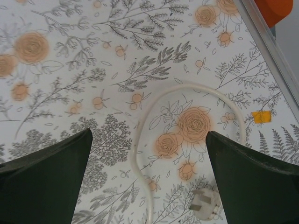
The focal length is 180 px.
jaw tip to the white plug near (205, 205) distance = 132 millimetres
